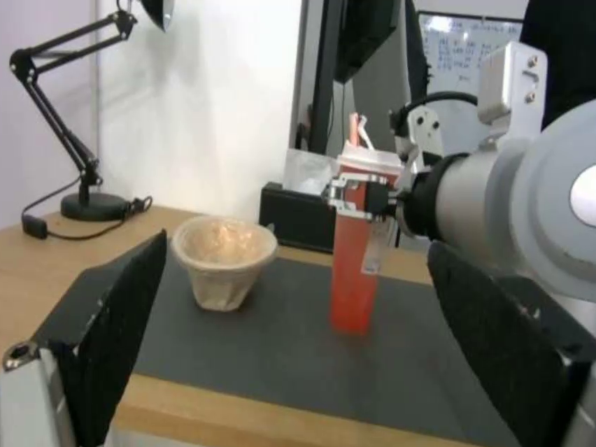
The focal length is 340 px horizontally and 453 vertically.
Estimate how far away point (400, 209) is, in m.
0.367
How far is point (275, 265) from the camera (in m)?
0.659
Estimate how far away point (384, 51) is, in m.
1.743
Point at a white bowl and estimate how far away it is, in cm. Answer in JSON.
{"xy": [222, 252], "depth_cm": 57.2}
